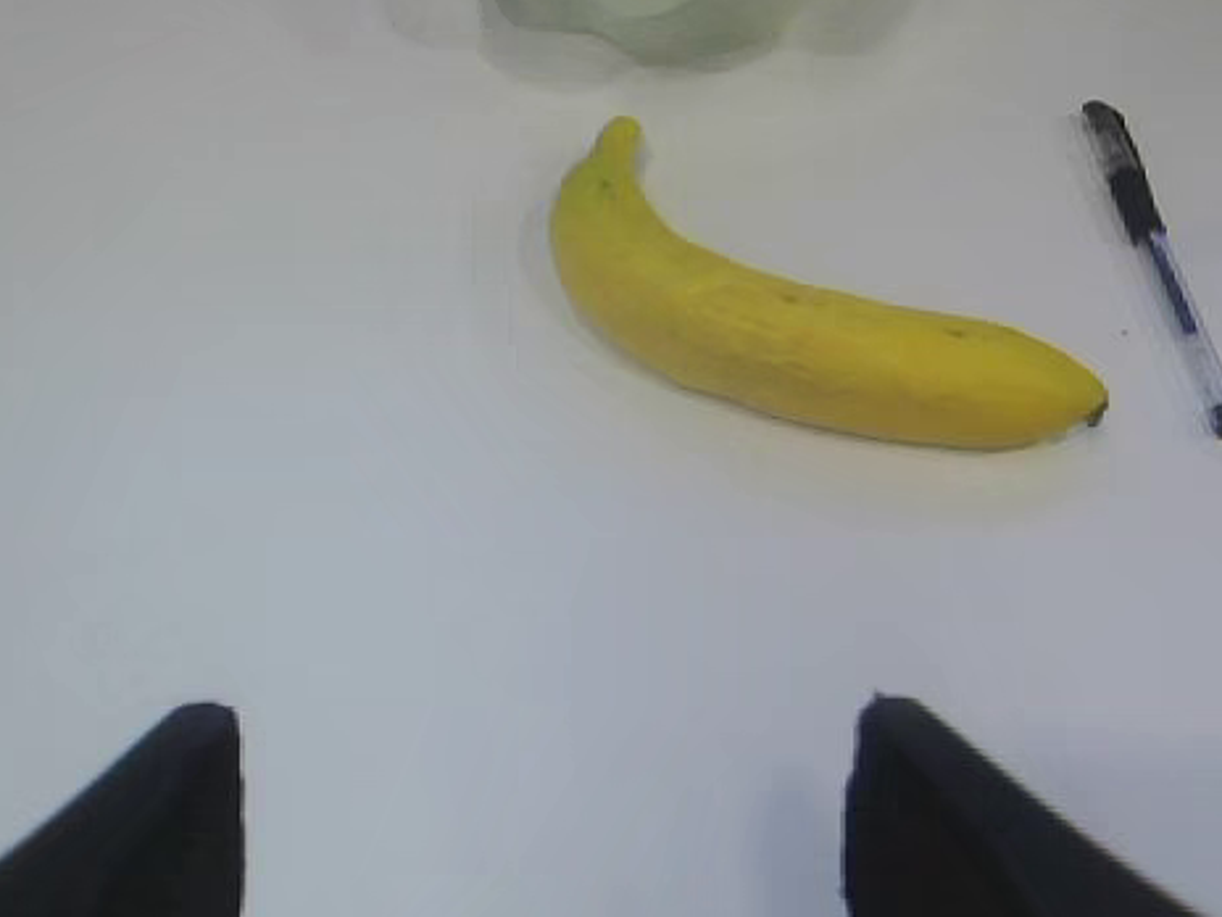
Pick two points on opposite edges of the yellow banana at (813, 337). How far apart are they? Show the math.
Physical size ≈ 16.9 cm
Opposite edges: (555, 199), (1019, 447)
Apparent size = √((1019 − 555)² + (447 − 199)²) = 526 px
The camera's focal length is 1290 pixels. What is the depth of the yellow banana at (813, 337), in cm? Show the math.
Depth = focal length × physical size ÷ apparent size = 1290 × 16.9 ÷ 526 = 41.4 cm
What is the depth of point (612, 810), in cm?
34.5
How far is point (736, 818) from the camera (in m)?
0.342
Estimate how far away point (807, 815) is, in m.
0.341
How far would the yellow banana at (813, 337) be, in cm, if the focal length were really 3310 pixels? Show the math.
Depth = focal length × physical size ÷ apparent size = 3310 × 16.9 ÷ 526 = 106.3 cm
